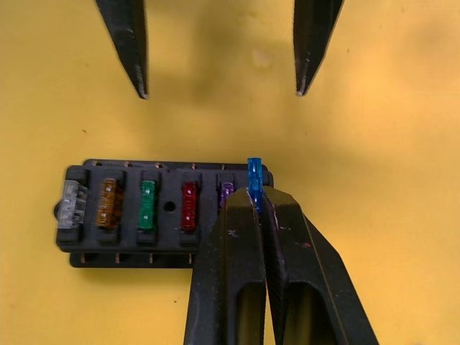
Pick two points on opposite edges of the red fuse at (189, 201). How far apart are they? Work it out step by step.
True size ≈ 2.1 cm
Endpoints: (188, 231), (190, 182)
Apparent size = √((190 − 188)² + (231 − 182)²) = 49 px
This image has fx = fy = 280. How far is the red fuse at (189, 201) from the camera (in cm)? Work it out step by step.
Distance from the camera = focal length × true size / apparent size = 280 × 2.1 / 49 = 12.0 cm
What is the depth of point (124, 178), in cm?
12.2
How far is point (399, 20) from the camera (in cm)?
18.8
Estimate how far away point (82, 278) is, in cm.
13.0
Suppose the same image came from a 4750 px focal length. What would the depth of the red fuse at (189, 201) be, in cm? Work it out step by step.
Distance from the camera = focal length × true size / apparent size = 4750 × 2.1 / 49 = 203.6 cm
